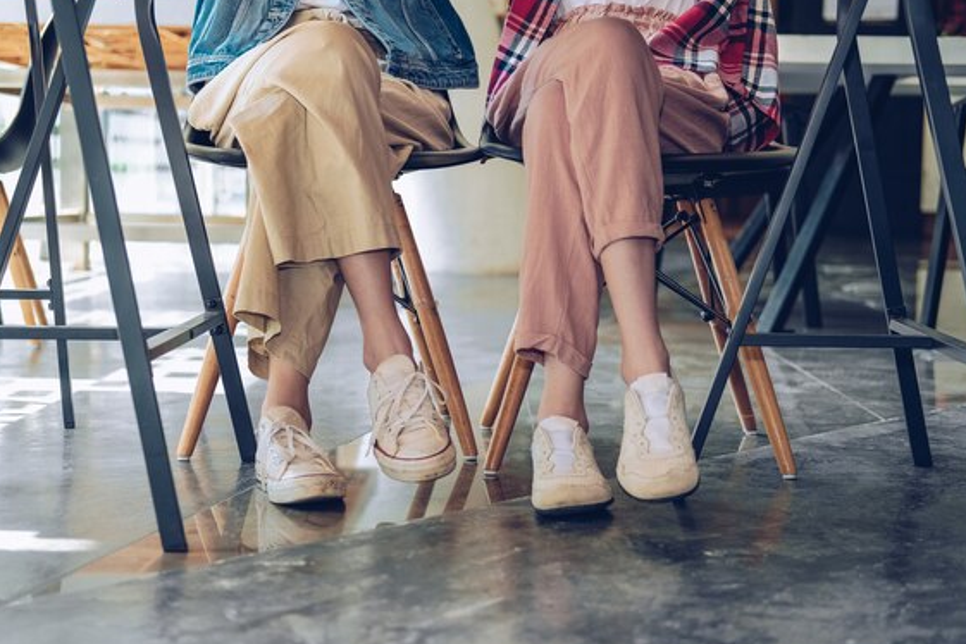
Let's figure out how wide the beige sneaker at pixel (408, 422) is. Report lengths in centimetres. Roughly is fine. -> 9
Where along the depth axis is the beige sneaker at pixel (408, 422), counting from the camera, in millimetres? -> 2698
